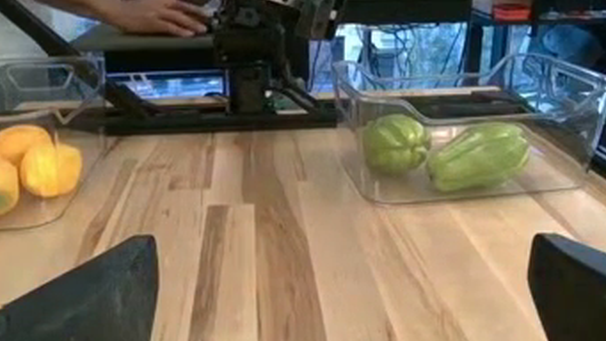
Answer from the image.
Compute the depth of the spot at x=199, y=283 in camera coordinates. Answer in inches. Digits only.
16.9
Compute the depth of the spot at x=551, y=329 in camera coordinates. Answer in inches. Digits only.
3.9
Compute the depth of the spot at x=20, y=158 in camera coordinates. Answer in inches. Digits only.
21.3
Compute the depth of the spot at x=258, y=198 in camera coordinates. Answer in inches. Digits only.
22.4
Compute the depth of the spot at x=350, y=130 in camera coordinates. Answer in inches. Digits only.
23.7
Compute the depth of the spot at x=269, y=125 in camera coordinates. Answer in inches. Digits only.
30.0
